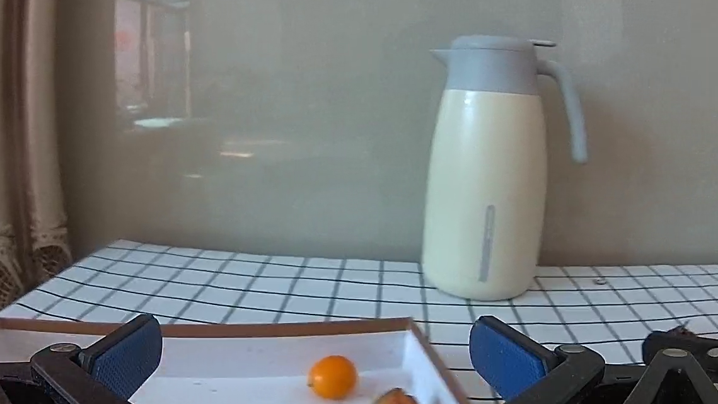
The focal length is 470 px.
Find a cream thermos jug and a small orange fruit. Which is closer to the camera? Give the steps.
Cream thermos jug: at (487, 155), depth ≈ 44.0 cm
Small orange fruit: at (333, 375), depth ≈ 30.8 cm
Depths: 30.8 < 44.0
Closer to the camera: small orange fruit
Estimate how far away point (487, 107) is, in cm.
43.7
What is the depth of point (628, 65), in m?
0.509
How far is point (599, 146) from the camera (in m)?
0.539
